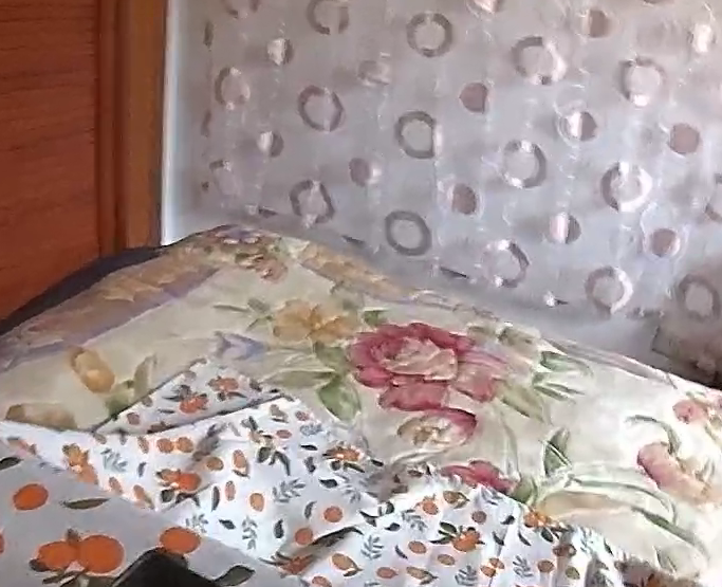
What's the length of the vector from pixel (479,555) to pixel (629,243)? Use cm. 144.6
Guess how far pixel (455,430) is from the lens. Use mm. 933
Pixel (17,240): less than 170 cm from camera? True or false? true
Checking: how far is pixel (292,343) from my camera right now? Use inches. 43.7
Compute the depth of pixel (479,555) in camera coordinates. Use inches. 27.2
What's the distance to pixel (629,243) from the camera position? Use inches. 73.9
